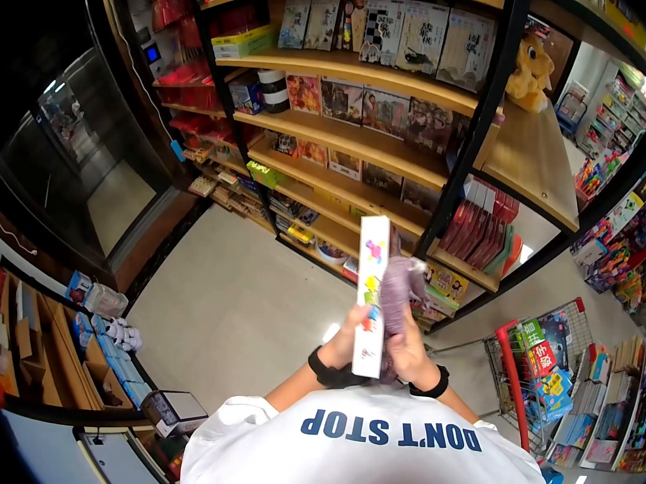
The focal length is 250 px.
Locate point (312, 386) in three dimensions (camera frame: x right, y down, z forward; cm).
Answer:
(-1.9, 21.3, 32.3)

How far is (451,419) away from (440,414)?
16 mm

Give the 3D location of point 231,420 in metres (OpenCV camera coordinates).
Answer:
(-0.143, 0.260, 0.279)

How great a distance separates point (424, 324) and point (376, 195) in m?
0.82

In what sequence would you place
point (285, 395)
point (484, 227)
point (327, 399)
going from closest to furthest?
1. point (327, 399)
2. point (285, 395)
3. point (484, 227)

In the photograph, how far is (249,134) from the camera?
1.09m

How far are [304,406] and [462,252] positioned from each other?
597 millimetres

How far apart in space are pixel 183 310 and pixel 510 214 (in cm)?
180.1

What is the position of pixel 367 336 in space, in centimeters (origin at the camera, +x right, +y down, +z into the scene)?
(5.3, 11.5, 28.3)

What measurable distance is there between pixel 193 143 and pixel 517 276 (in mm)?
1836

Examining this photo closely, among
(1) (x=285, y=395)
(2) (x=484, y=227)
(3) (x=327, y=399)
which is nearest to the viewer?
(3) (x=327, y=399)

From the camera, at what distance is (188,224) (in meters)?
1.85

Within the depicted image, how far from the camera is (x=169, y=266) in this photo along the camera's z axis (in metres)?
1.61

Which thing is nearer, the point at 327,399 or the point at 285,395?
the point at 327,399

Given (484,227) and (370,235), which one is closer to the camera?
(370,235)

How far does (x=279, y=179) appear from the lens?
1.15 meters

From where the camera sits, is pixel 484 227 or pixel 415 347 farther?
pixel 484 227

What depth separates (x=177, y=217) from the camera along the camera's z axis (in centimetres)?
189.5

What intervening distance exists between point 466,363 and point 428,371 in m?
1.23

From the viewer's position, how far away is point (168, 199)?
2019 millimetres

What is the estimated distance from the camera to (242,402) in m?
0.33

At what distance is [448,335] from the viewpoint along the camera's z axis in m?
1.32

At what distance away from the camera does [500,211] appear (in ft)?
2.13
